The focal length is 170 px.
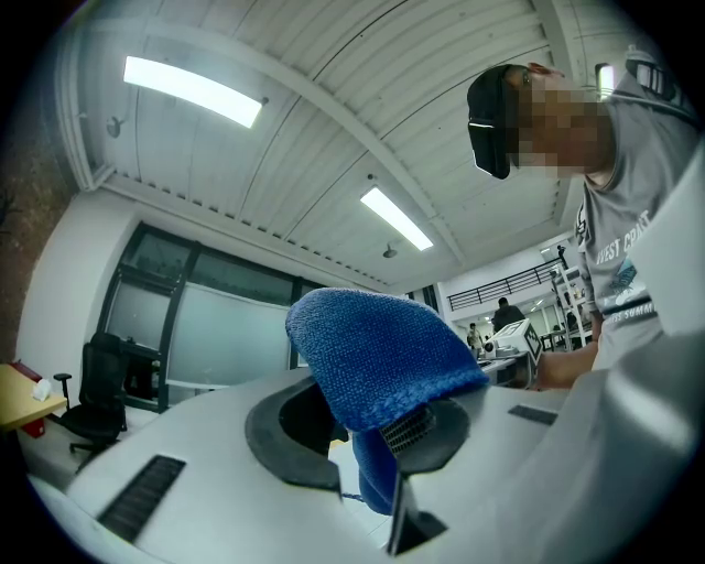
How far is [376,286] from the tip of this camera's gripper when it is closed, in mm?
3563

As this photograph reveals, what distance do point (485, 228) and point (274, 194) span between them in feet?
10.074

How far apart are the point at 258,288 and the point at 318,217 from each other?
55.30 inches

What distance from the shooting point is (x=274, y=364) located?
6.929ft

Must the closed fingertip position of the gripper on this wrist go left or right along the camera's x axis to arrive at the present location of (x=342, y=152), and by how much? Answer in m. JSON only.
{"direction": "left", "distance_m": 0.130}

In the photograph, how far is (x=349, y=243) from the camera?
271.7 centimetres

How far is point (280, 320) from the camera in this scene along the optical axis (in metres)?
2.386

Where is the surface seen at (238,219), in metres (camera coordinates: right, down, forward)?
(-1.616, -0.877, 1.960)

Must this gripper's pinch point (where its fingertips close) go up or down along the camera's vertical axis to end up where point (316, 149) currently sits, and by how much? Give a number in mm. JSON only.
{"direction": "up", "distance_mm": 1314}

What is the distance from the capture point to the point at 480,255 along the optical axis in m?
2.807

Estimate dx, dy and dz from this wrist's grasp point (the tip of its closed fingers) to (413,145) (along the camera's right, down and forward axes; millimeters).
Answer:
(540, -1332, 1138)

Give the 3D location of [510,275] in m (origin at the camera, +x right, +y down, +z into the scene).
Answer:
(5.566, -0.243, 4.671)

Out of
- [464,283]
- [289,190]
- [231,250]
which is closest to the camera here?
[289,190]

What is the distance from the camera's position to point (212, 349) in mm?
1618

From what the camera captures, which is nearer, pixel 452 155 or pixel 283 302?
pixel 452 155

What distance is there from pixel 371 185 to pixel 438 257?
205.6 cm

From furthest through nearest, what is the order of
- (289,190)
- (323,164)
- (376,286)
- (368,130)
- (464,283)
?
(464,283), (376,286), (289,190), (323,164), (368,130)

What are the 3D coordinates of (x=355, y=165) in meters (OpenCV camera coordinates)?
(0.005, -1.184, 1.480)

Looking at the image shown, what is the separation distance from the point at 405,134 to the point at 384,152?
25.5cm

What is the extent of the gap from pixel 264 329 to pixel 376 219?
7.278ft

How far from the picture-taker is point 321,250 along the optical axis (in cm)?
288.6

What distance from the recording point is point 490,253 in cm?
266.3

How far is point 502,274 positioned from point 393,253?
507.2cm

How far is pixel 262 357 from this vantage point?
6.665ft

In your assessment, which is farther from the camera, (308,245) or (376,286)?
(376,286)

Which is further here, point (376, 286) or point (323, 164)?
point (376, 286)

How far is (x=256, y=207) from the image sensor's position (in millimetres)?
1914
